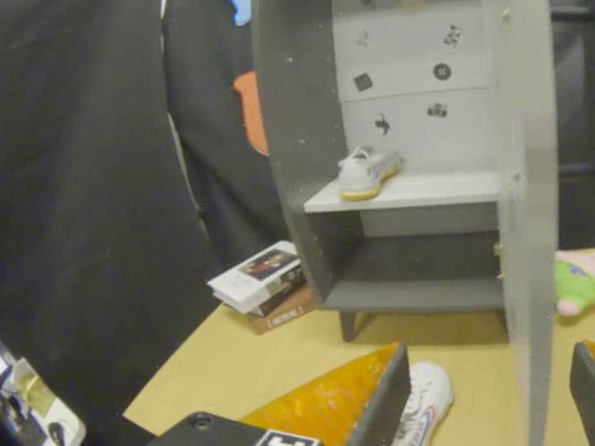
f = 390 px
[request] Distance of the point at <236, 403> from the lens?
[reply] about 35.4 cm
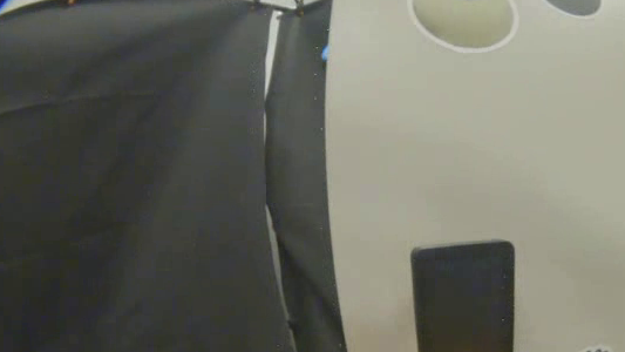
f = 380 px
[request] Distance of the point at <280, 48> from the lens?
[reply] about 116.7 cm
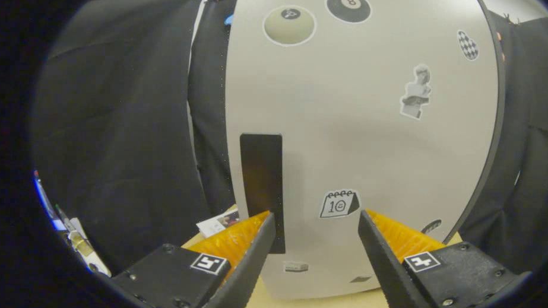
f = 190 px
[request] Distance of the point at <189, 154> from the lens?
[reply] about 96.4 cm
